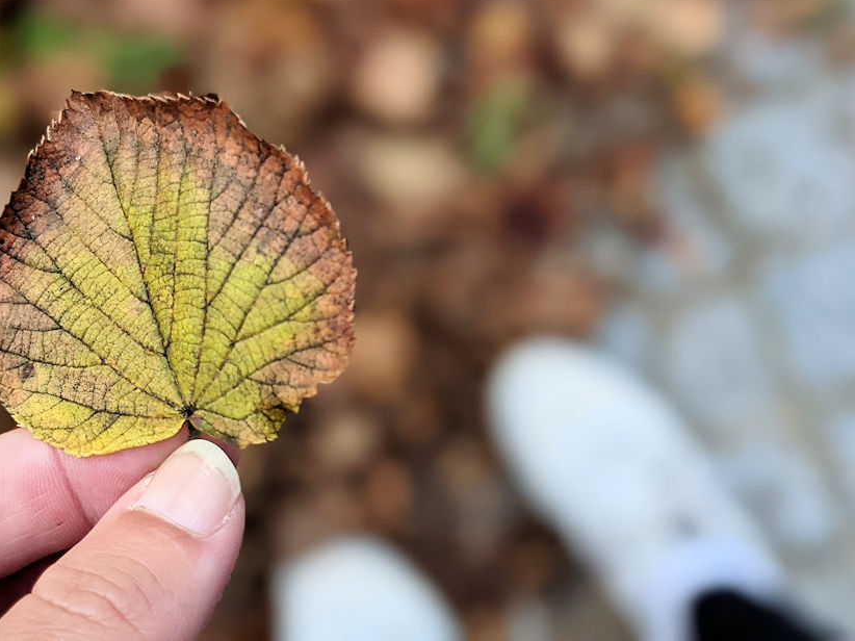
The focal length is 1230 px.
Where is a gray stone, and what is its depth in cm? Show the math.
Location: (717, 363)
Opposite edges: (706, 301), (729, 430)
Apparent span = √((729 − 706)² + (430 − 301)²) = 131 px
Physical span ≈ 9.0 cm
Distance from the camera = focal length × physical span ÷ apparent span = 1230 × 9.0 ÷ 131 = 84.5 cm
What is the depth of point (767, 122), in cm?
88.0
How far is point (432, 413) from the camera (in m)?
0.816
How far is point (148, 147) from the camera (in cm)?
44.6
